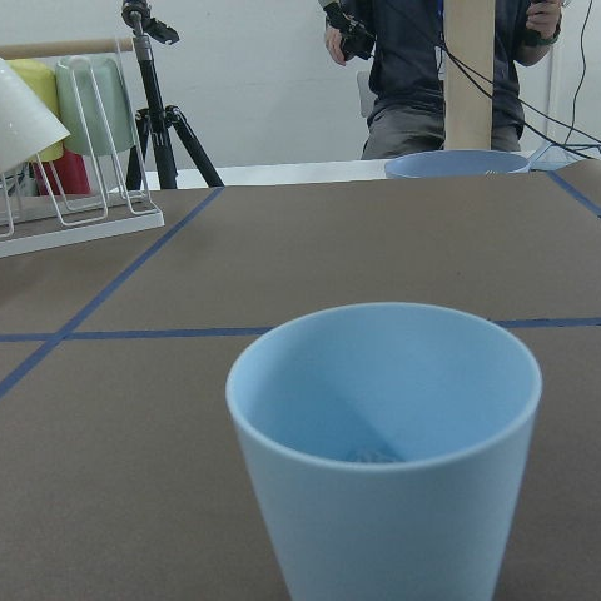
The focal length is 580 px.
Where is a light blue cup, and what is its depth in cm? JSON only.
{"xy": [383, 416], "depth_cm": 18.6}
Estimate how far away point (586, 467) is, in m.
0.227
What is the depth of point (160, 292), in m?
0.424
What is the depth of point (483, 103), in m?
1.216
